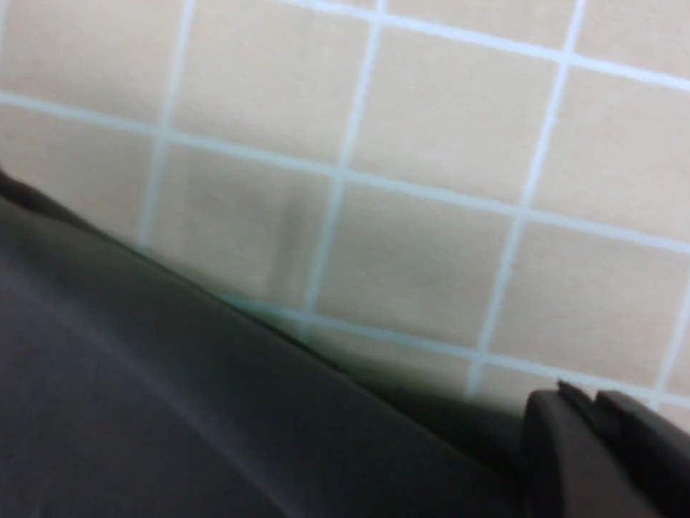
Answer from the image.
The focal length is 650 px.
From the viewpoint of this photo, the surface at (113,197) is 18 centimeters away.
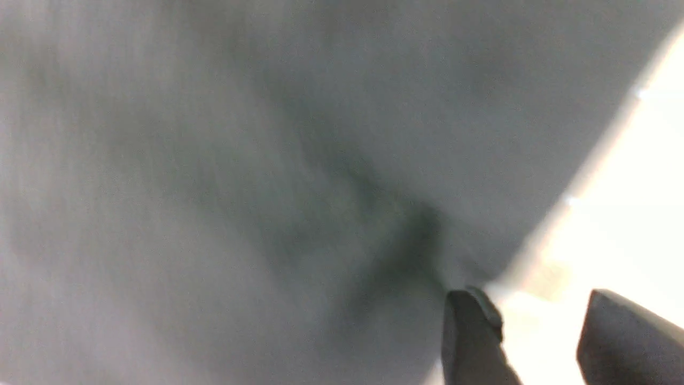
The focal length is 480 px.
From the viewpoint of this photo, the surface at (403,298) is 17 centimeters away.
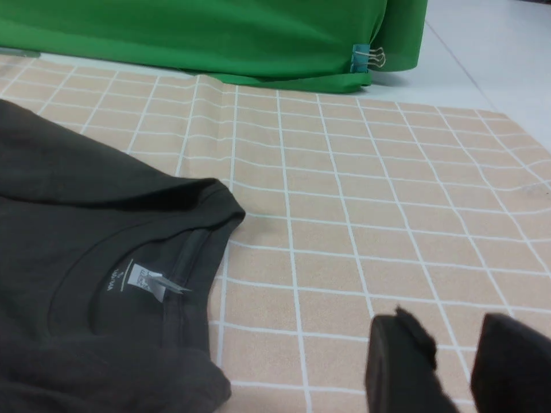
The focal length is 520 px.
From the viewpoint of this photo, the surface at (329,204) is 44 centimeters away.
